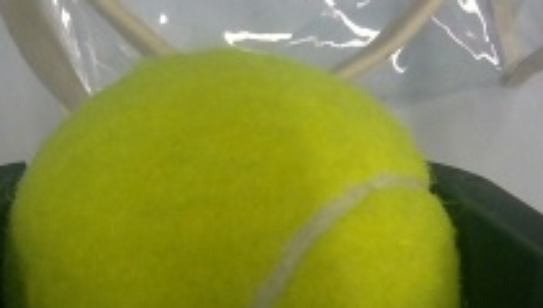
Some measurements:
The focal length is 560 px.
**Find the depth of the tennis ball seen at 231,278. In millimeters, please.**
63 mm

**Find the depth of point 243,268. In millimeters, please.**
64 mm

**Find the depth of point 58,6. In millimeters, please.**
314 mm

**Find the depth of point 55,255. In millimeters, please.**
68 mm

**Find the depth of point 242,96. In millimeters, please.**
77 mm

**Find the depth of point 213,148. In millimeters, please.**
70 mm

